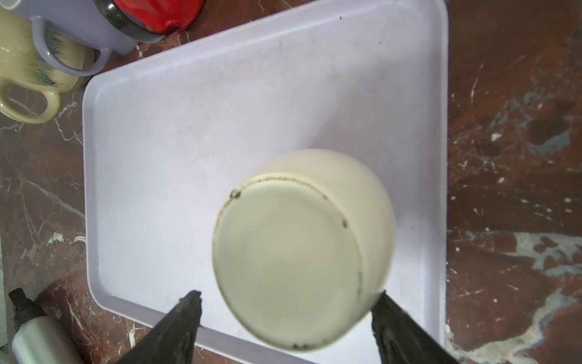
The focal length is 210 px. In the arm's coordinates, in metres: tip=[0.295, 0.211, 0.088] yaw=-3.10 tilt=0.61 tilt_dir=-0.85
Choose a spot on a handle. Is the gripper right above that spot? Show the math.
Handle: at (39, 23)
Going straight down, the gripper lands at: (319, 250)
Gap right in the image ≈ -0.230 m
Gap up in the image ≈ 0.183 m
Image right, in the arm's axes = (cos(yaw), sin(yaw)) = (cos(-3.10), sin(-3.10)) = (-0.999, -0.042)
Image up, in the arm's axes = (-sin(yaw), cos(yaw)) = (0.042, -0.999)
Move = gap right × image right + gap up × image up = -0.230 × (-0.999, -0.042) + 0.183 × (0.042, -0.999) = (0.237, -0.173) m
Target = tip + move = (0.295, 0.211) + (0.237, -0.173) = (0.532, 0.038) m
Distance to move = √(0.237² + (-0.173)²) = 0.293 m
Lined up (within 0.02 m)? 0.293 ≥ 0.02, so no
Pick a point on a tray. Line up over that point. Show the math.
Tray: at (328, 75)
Going straight down, the gripper lands at: (319, 250)
Gap right in the image ≈ 0.008 m
Gap up in the image ≈ 0.128 m
Image right, in the arm's axes = (cos(yaw), sin(yaw)) = (cos(-3.10), sin(-3.10)) = (-0.999, -0.042)
Image up, in the arm's axes = (-sin(yaw), cos(yaw)) = (0.042, -0.999)
Move = gap right × image right + gap up × image up = 0.008 × (-0.999, -0.042) + 0.128 × (0.042, -0.999) = (-0.003, -0.128) m
Target = tip + move = (0.295, 0.211) + (-0.003, -0.128) = (0.292, 0.083) m
Distance to move = √((-0.003)² + (-0.128)²) = 0.128 m
Lined up before moving (within 0.02 m)? 0.128 ≥ 0.02, so no
